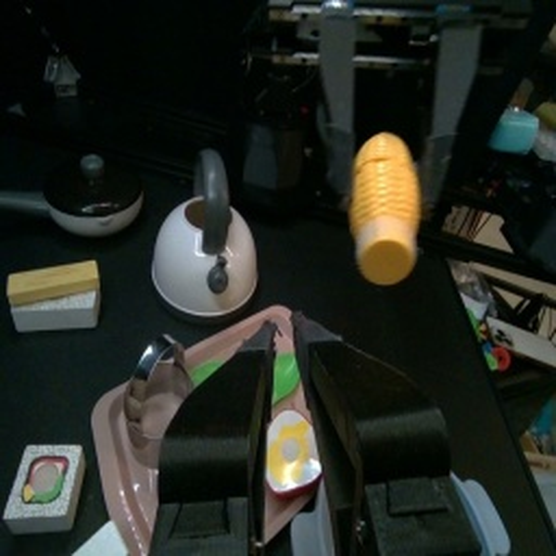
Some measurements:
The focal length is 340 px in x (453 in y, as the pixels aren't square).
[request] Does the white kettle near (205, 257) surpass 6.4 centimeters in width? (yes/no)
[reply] yes
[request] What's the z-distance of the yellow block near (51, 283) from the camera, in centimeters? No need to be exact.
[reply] 32 centimeters
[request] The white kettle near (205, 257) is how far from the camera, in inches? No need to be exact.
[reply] 14 inches
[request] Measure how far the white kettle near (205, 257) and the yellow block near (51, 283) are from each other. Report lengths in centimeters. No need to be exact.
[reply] 15 centimeters
